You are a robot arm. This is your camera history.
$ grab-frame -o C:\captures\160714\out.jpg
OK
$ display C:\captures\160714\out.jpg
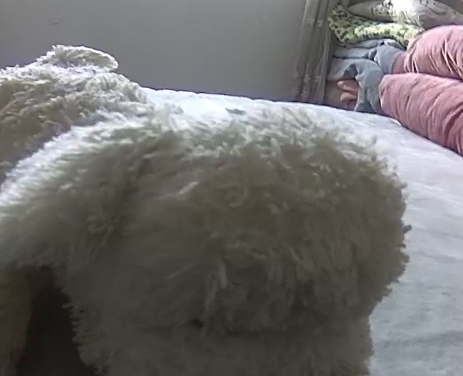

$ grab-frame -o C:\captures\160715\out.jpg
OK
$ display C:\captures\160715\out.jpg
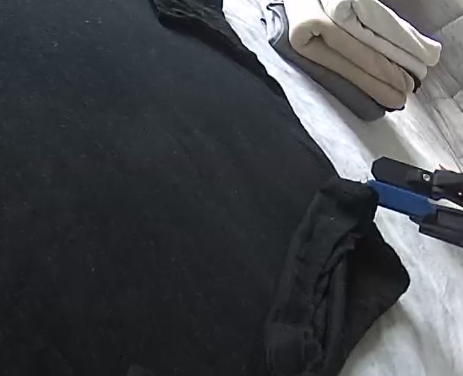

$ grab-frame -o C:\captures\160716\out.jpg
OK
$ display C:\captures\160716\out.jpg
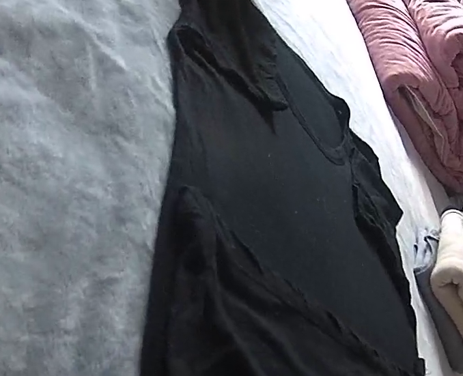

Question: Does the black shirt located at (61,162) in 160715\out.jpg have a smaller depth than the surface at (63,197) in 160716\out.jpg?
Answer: No

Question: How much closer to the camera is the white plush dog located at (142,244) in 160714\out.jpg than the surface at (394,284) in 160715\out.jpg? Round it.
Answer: 25cm

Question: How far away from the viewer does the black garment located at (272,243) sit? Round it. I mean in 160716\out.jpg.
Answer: 29cm

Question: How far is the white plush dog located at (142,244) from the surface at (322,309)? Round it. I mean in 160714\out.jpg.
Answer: 6cm

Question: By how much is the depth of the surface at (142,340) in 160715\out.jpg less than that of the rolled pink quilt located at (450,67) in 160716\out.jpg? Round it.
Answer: 91cm

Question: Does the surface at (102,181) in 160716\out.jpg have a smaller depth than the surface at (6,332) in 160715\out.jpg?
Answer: No

